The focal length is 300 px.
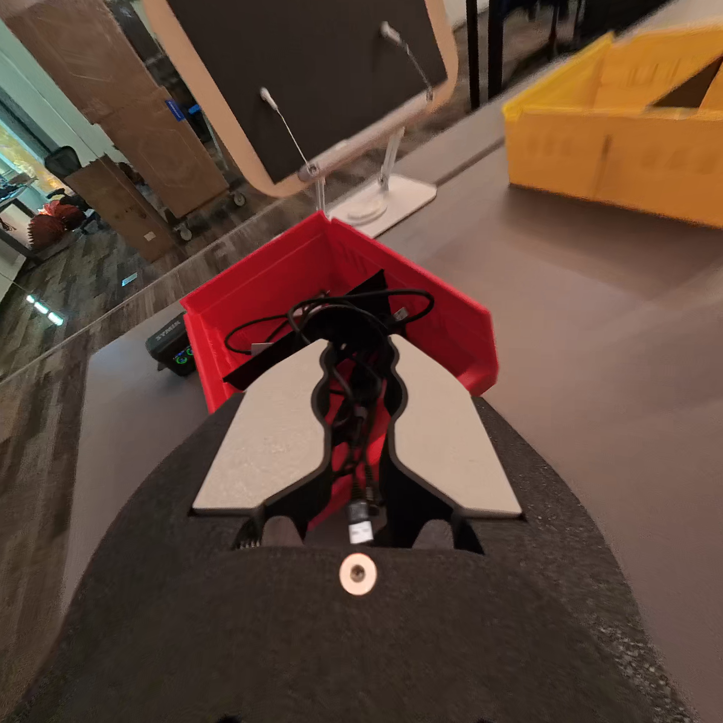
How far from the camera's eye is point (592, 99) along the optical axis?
472mm

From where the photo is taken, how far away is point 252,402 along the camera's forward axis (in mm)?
90

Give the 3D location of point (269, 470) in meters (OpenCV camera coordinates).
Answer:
(-0.021, 0.025, 0.070)

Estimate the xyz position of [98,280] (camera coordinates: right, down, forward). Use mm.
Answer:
(-2633, -813, 3041)

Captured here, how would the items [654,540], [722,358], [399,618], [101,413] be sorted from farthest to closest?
[101,413] → [722,358] → [654,540] → [399,618]

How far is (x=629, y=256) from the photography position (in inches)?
12.88

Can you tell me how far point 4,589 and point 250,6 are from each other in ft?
6.855

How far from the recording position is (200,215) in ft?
10.411

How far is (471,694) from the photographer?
3.8 cm

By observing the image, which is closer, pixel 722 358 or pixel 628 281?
pixel 722 358

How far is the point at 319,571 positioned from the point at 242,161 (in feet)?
1.469

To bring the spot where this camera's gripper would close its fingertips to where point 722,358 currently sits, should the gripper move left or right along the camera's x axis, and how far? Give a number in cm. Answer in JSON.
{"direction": "right", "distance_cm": 29.0}

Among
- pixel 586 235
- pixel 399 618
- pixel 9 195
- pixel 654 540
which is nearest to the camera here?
pixel 399 618

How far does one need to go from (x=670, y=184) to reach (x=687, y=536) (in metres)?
0.342

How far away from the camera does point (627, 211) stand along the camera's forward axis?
1.198ft

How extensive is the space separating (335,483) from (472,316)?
16.5 cm

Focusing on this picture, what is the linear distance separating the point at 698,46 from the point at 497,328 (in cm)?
44.1

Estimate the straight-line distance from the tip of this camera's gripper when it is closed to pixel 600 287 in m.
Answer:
0.311

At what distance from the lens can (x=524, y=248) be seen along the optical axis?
1.258 feet

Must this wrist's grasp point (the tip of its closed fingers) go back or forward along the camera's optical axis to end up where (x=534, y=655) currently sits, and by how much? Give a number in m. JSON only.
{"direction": "back", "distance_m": 0.102}

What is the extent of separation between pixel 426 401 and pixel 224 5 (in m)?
0.484

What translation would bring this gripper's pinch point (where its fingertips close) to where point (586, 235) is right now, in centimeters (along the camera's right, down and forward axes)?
(27.1, -14.3, 22.0)

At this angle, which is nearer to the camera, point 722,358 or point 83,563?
point 722,358

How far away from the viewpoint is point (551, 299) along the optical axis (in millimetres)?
326

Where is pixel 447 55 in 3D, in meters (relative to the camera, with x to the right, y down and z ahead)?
(0.117, -0.419, 0.415)

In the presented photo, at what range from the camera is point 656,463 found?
0.218 m

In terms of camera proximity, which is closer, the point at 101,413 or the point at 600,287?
the point at 600,287
